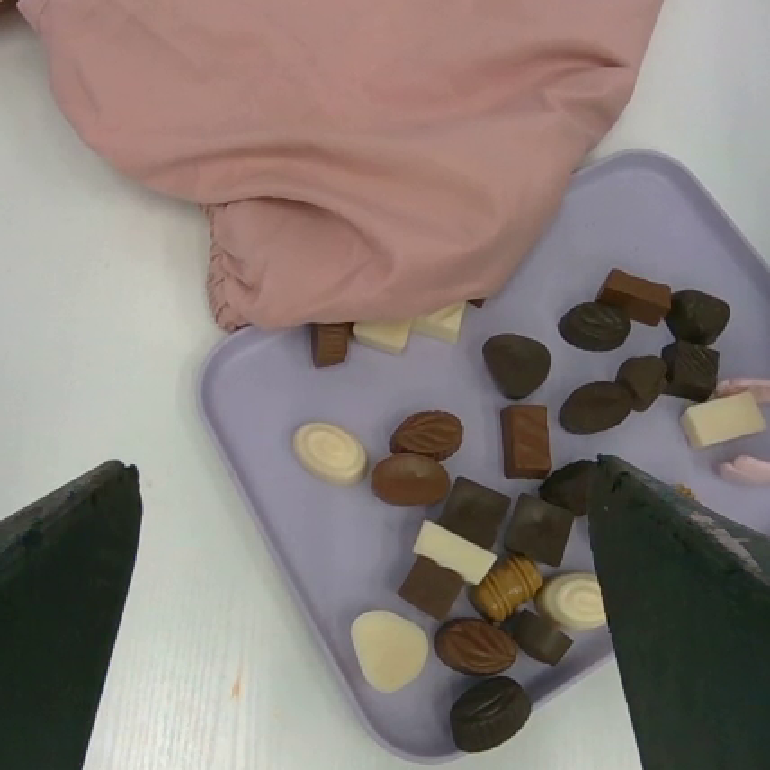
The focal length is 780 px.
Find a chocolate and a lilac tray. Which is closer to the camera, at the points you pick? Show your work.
Chocolate: at (490, 711), depth ≈ 32.1 cm
Lilac tray: at (643, 222), depth ≈ 44.1 cm
Comparison: 32.1 < 44.1
Closer: chocolate
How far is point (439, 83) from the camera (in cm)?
42.4
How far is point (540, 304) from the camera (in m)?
0.42
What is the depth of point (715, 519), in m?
0.11
